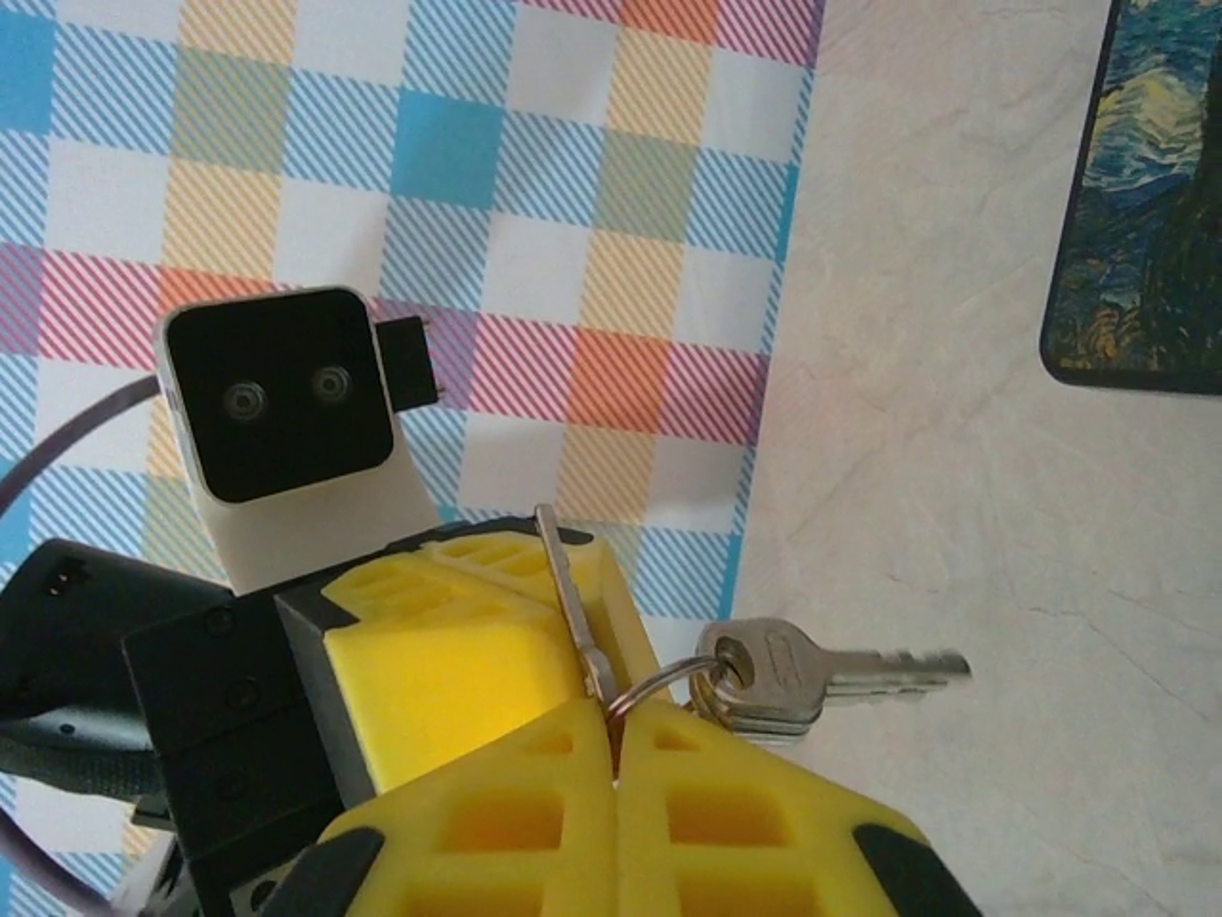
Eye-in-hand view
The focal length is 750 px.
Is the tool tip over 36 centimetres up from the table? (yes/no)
no
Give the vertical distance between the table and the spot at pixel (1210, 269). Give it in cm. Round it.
~9 centimetres
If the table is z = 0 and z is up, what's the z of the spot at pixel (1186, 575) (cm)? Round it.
~0 centimetres
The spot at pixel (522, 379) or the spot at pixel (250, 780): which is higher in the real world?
the spot at pixel (250, 780)
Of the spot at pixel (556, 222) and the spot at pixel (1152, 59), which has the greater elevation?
the spot at pixel (556, 222)
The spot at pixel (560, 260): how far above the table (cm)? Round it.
~18 centimetres
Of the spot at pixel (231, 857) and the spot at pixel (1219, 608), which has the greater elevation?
the spot at pixel (231, 857)
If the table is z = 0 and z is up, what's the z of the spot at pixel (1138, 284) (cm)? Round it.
~9 centimetres
